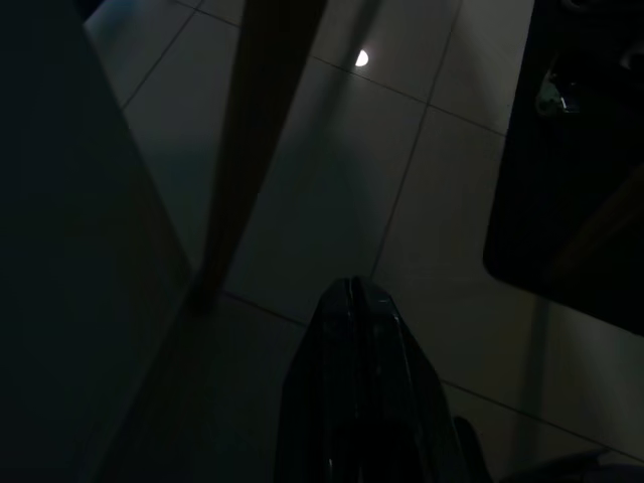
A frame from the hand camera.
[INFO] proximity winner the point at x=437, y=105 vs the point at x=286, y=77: The point at x=286, y=77
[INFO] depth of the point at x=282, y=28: 234 millimetres
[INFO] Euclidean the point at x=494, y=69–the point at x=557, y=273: 574 millimetres
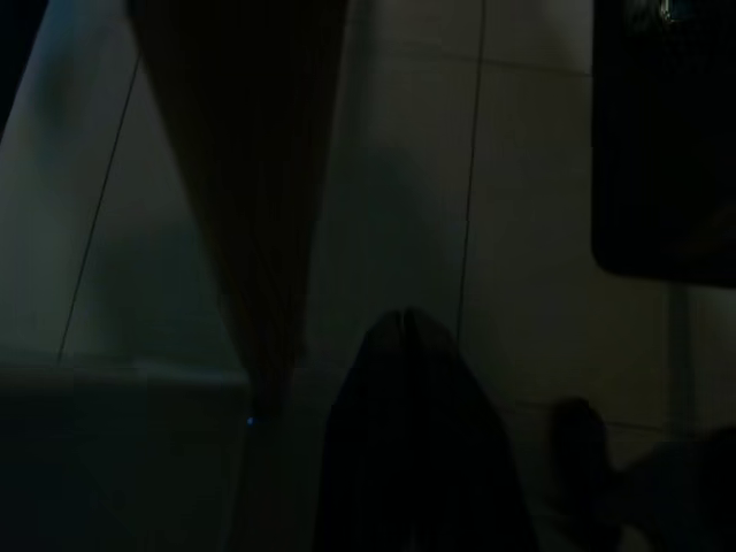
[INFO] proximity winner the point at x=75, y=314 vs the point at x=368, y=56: The point at x=75, y=314
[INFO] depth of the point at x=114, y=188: 759 millimetres
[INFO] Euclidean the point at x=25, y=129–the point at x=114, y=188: 201 millimetres
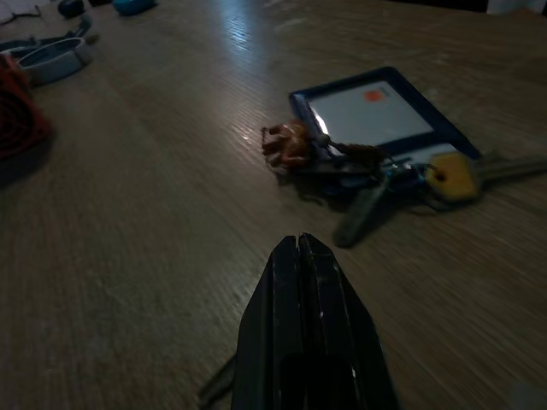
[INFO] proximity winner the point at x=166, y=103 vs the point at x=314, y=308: The point at x=314, y=308
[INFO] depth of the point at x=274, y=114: 247 millimetres
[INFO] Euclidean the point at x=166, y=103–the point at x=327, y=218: 207 millimetres
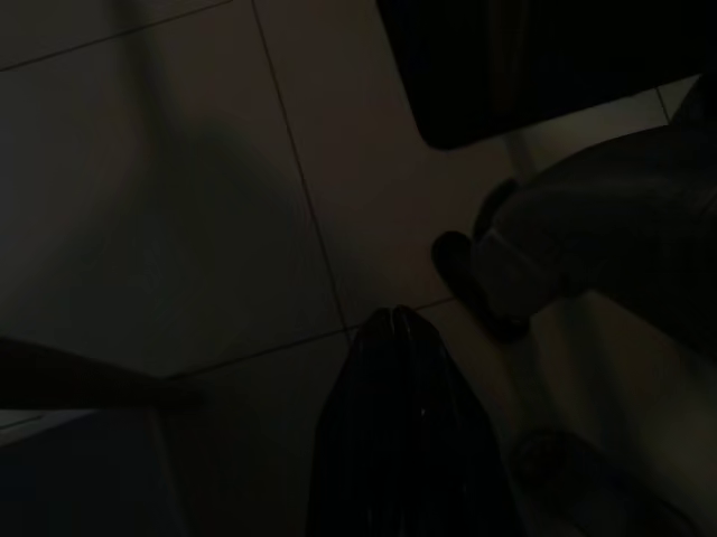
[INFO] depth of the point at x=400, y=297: 718 millimetres
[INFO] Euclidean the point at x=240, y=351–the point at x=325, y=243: 224 millimetres
